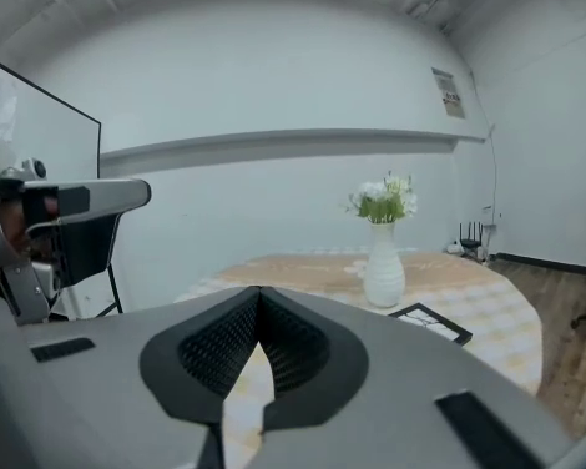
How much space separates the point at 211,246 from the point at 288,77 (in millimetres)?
1266

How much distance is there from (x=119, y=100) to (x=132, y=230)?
37.30 inches

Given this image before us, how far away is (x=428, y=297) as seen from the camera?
411 millimetres

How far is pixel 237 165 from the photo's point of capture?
1157 mm

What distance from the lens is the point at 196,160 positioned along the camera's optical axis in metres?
1.093

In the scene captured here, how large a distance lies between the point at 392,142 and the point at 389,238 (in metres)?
1.338

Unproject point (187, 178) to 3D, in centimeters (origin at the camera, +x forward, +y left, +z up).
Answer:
(110.2, 70.4, 35.7)

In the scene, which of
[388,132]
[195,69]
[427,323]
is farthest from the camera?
[388,132]

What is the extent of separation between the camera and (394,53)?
111.8cm

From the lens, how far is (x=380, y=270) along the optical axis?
41.4 cm

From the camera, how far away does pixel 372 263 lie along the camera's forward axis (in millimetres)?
430

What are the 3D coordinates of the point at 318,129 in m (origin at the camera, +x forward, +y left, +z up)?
(1.097, -0.180, 0.670)

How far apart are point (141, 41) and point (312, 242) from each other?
6.730 feet

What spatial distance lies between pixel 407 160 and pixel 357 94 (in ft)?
2.268

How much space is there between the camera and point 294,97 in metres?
1.026

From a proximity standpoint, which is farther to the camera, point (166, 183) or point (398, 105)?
point (398, 105)

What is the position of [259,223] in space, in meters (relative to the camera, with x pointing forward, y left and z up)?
(1.249, 0.220, 0.068)

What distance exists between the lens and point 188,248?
46.53 inches

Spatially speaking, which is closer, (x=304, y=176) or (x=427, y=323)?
(x=427, y=323)

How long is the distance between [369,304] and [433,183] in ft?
5.350

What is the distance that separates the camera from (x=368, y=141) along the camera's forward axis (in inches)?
51.71

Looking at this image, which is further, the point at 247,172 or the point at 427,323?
the point at 247,172

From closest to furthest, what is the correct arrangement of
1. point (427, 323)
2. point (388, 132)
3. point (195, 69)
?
point (427, 323)
point (195, 69)
point (388, 132)
